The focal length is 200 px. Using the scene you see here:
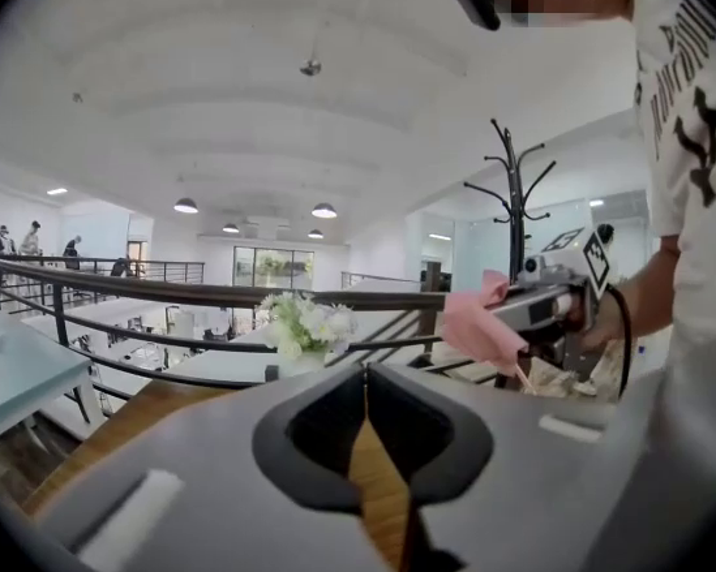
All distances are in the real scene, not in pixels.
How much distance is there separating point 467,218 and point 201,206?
809.0 centimetres

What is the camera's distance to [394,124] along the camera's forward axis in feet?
8.94

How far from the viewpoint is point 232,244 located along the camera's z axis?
6.44m

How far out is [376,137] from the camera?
10.163 ft

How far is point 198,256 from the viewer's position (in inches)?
236.12

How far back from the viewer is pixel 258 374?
2.15 meters

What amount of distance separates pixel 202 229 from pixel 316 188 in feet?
15.09

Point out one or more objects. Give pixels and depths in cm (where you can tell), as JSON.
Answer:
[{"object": "railing", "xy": [134, 287]}, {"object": "coat rack", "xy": [513, 198], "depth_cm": 59.3}]

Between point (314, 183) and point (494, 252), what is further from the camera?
point (314, 183)

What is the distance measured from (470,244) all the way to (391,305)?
4120 mm

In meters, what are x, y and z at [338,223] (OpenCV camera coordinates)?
(-0.720, -2.285, 6.928)

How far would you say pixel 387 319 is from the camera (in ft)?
8.44

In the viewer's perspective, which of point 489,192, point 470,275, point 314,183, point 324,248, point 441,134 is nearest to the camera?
point 489,192

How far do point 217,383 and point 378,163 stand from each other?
15.367 feet

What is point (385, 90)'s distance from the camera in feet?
6.66

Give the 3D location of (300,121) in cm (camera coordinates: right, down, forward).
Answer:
(-101.9, -283.9, 269.1)

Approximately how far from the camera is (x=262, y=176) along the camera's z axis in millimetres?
4387

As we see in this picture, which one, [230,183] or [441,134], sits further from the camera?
[230,183]
